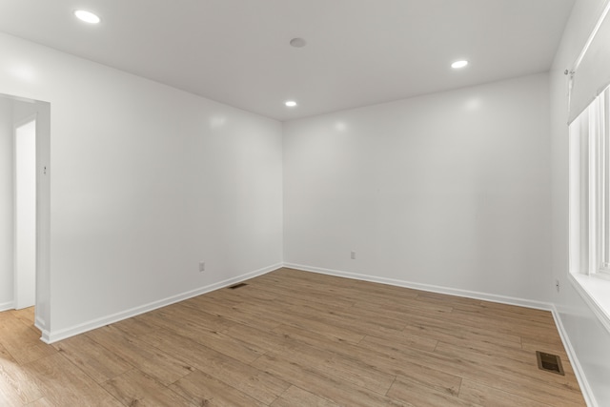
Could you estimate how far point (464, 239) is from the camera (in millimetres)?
3666

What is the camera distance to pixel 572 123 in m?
2.24

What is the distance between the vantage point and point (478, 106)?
356cm

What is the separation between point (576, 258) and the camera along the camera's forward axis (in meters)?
2.22

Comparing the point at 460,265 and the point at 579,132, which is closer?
the point at 579,132

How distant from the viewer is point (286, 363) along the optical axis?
7.34ft

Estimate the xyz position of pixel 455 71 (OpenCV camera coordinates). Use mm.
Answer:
(1636, -1434, 3180)

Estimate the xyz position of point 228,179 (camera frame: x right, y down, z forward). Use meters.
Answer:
(-1.13, -0.35, 4.31)

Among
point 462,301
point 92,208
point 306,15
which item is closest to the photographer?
point 306,15

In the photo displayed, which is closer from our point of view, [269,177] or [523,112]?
[523,112]

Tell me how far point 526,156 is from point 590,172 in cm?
137

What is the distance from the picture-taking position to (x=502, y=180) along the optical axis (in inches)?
135

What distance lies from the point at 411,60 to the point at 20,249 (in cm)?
481

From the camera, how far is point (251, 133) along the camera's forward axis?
471 centimetres

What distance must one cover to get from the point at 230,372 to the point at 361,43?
2.88 metres

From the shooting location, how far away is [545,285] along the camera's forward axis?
3195mm

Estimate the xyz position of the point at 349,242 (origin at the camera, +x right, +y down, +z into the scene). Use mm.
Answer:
(702, 619, 4617)

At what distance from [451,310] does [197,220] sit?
10.7 feet

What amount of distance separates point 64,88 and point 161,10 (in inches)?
52.8

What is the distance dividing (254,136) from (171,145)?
60.5 inches

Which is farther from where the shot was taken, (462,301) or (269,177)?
(269,177)

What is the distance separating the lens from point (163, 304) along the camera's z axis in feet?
11.3

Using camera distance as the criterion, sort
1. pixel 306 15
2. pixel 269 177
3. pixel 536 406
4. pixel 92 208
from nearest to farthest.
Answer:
pixel 536 406 < pixel 306 15 < pixel 92 208 < pixel 269 177
